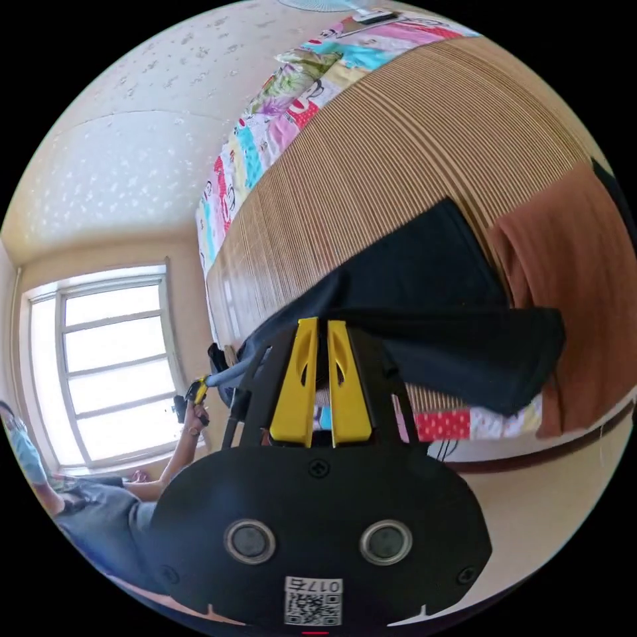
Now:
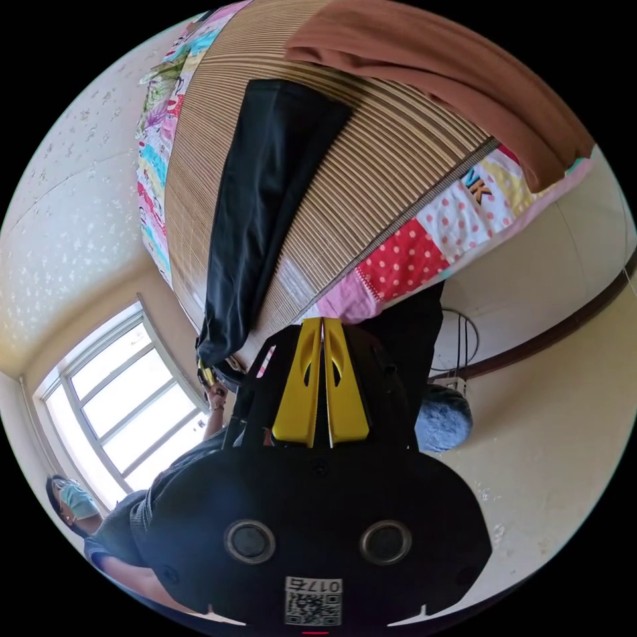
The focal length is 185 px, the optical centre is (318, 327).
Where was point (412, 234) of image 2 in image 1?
[461, 418]
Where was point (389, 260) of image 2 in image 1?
[438, 424]
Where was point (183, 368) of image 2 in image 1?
[179, 349]
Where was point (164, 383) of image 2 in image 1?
[155, 355]
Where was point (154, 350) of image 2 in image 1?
[159, 318]
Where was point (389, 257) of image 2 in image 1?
[439, 422]
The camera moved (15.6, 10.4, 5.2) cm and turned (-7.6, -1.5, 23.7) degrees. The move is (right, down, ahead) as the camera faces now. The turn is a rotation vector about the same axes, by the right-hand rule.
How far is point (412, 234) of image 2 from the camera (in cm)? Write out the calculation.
Match in image 1: (461, 418)
Lens distortion: too large to triangulate
Depth by eye ≈ 16.0 cm
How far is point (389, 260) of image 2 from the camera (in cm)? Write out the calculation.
Match in image 1: (438, 424)
Lens distortion: too large to triangulate
Depth by eye ≈ 18.6 cm
